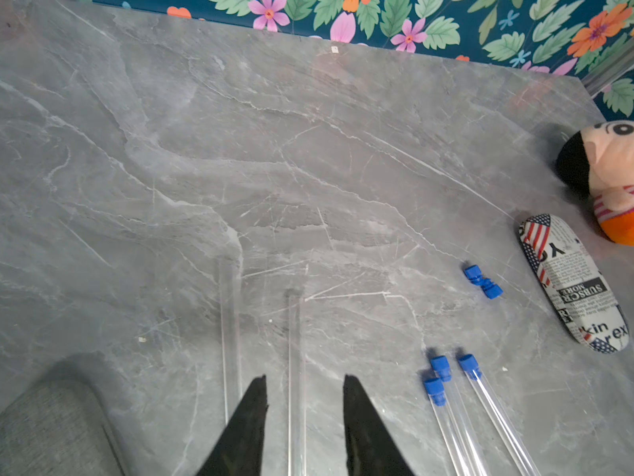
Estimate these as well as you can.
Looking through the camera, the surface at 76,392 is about 17.5 centimeters away.
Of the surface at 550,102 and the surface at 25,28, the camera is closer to the surface at 25,28.
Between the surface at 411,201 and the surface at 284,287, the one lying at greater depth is the surface at 411,201.
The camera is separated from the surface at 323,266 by 28.3 centimeters.
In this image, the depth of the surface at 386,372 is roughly 25.9 centimeters.
